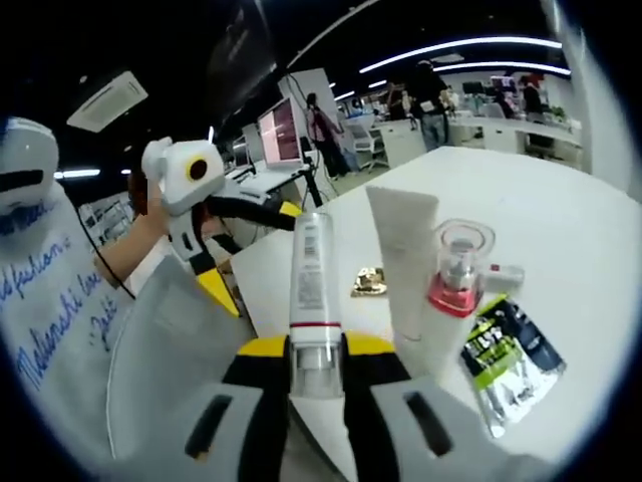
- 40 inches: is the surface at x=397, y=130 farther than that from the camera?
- yes
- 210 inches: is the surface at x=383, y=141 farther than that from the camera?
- no
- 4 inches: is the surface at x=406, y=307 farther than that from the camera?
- yes
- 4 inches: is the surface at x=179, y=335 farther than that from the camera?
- yes
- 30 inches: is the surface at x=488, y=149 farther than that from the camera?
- yes
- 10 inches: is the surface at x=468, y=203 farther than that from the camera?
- yes
